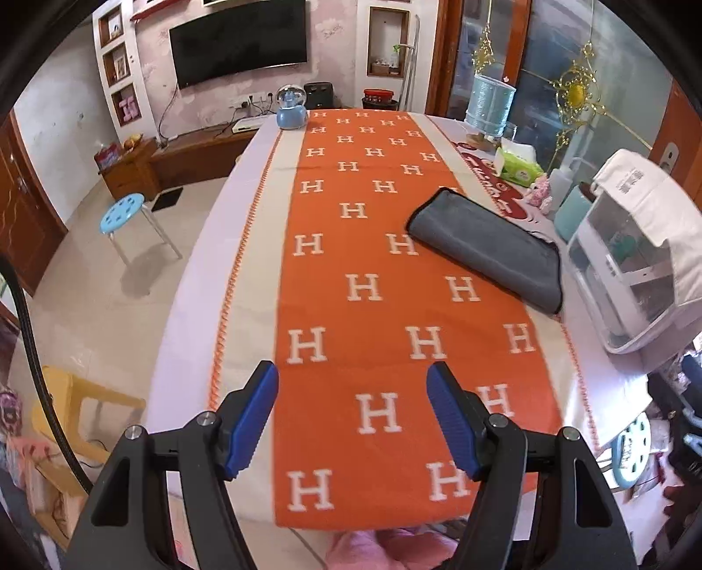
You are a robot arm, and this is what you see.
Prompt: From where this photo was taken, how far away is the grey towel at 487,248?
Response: Close to 41.3 centimetres.

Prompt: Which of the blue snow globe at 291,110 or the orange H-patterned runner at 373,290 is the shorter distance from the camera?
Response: The orange H-patterned runner is the nearer one.

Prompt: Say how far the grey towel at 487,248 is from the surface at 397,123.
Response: It's about 63.1 centimetres.

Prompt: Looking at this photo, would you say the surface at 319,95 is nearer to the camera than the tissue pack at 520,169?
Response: No.

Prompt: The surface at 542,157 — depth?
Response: I'd estimate 64.9 centimetres.

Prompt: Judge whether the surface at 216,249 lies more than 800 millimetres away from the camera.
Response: No.

